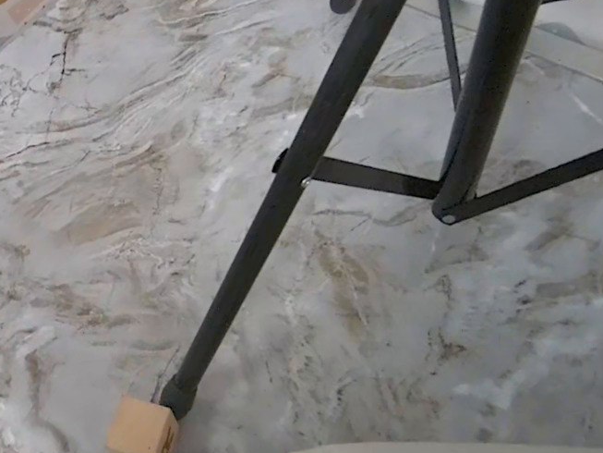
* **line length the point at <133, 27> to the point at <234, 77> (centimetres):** 11.2
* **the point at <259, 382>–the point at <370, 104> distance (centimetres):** 20.0
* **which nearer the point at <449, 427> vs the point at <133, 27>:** point at <449, 427>
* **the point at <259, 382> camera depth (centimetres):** 36.7
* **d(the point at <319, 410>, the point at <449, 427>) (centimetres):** 6.1
